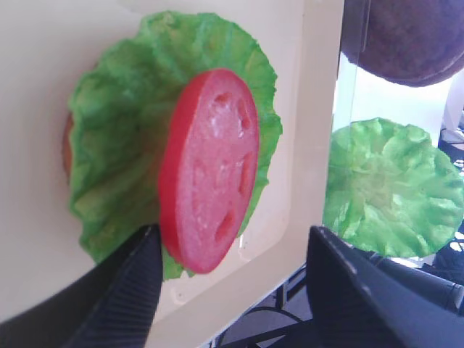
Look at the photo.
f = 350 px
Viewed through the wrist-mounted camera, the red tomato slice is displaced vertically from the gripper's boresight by 2.2 cm up.
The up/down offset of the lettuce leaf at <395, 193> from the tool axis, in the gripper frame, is 6.1 cm down.
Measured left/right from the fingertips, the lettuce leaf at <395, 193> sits 13.1 cm right.
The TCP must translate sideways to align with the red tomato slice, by 0.9 cm left.
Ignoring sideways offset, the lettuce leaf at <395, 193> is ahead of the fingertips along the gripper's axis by 15.3 cm.
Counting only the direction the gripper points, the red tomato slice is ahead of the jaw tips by 1.8 cm.
